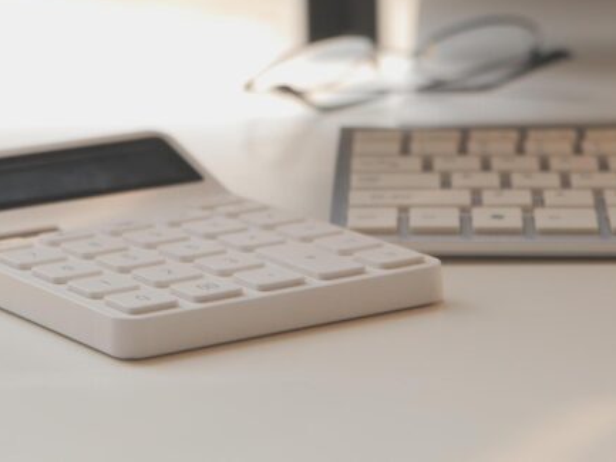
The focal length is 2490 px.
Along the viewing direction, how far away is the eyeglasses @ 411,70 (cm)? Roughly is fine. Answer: 99 centimeters
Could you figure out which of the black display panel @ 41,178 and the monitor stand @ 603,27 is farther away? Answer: The monitor stand
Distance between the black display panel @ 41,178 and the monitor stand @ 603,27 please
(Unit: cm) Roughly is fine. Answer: 33 centimeters
